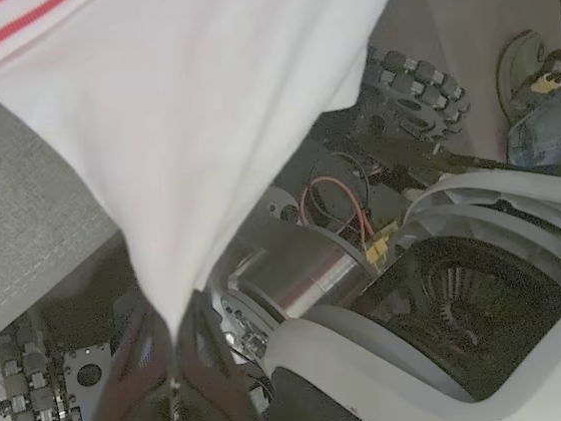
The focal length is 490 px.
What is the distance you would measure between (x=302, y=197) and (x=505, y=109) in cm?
56.6

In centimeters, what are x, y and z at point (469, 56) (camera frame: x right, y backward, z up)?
(29.8, -89.6, 24.7)

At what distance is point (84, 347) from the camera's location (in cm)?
42.9

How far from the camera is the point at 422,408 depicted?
0.828 feet

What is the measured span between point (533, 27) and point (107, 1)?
99.9cm

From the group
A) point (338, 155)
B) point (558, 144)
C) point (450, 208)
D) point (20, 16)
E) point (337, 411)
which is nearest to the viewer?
point (20, 16)

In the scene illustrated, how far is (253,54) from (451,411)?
7.92 inches

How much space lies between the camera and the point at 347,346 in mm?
296

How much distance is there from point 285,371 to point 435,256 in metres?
0.142

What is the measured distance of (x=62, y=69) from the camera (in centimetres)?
13.5

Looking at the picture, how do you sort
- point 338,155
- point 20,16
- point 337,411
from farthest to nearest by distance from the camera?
point 338,155 > point 337,411 > point 20,16

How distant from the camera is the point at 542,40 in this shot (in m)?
1.000

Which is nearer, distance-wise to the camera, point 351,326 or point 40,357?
point 351,326

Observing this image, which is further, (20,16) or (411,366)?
(411,366)

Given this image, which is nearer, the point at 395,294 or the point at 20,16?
the point at 20,16

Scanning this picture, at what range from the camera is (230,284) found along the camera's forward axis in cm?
48.6

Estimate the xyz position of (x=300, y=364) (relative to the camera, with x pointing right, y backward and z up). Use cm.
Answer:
(1.2, -30.6, -9.6)

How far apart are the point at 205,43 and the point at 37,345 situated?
0.377 m

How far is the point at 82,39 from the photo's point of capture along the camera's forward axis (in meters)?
0.136

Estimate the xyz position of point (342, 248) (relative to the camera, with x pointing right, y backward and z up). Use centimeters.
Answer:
(5.8, -50.5, -3.8)

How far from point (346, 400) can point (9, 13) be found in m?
0.248

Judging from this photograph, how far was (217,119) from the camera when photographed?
0.123 metres

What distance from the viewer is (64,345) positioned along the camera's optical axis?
0.423 m
